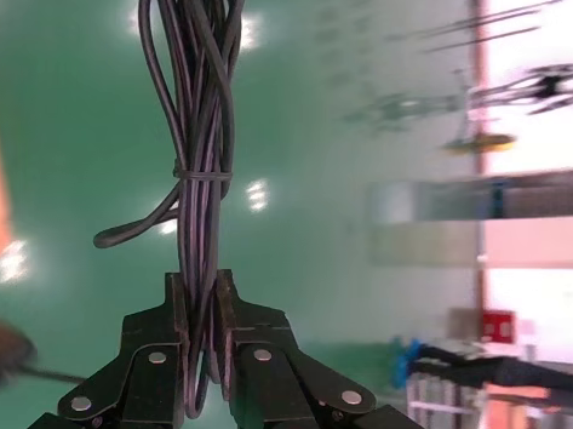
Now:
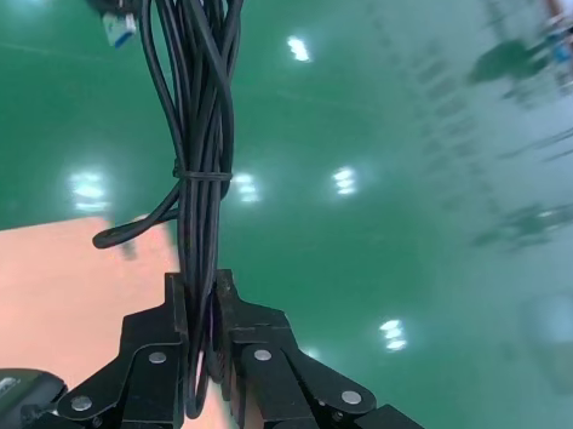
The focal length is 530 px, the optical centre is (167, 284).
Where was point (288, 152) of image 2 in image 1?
out of view
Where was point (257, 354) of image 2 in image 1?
on the gripper
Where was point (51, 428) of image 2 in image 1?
on the gripper
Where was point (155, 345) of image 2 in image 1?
on the gripper
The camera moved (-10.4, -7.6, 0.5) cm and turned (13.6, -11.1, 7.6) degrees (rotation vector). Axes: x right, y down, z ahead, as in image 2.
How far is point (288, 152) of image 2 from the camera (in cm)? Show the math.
In image 1: out of view, so can't triangulate
Depth by eye ≈ 70.1 cm
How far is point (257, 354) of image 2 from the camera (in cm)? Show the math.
In image 1: it moves with the camera, so can't triangulate
Depth by eye ≈ 11.6 cm
